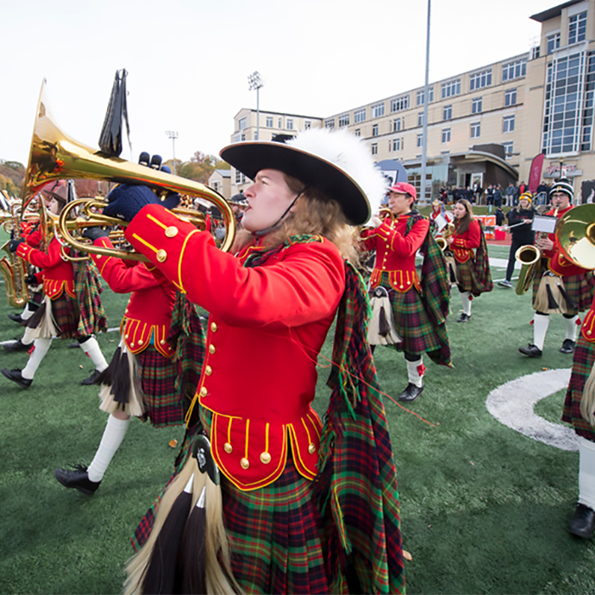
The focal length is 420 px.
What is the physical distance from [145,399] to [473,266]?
5966 millimetres

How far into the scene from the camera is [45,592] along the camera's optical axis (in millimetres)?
2051

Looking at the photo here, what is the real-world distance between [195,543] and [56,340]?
5711 millimetres

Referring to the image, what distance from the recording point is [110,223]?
1476 millimetres

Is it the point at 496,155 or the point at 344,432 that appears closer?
the point at 344,432

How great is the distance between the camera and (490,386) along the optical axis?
4.41m

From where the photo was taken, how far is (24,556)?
2248 mm

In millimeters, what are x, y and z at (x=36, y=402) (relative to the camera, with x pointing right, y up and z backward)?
(-2470, -995, -4023)

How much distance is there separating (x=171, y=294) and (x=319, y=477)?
1705 millimetres

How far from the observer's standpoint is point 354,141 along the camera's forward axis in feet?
4.74

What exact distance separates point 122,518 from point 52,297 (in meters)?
2.70

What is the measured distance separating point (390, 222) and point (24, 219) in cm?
463

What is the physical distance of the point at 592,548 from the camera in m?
2.32

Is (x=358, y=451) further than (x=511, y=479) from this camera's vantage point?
No

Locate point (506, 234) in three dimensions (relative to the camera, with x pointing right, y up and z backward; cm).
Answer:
(1036, 314, -2106)

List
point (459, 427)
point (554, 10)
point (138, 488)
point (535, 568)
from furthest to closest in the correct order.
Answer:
point (554, 10) > point (459, 427) > point (138, 488) > point (535, 568)

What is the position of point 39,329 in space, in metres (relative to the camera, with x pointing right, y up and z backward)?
(-2.57, -0.32, -4.23)

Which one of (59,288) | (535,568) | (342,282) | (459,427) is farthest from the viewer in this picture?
(59,288)

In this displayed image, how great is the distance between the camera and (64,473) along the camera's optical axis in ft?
8.91

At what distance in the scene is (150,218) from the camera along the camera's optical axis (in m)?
1.10

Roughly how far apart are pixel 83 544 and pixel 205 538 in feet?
4.97

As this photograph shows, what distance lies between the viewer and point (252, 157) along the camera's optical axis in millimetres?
1539

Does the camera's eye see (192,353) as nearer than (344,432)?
No
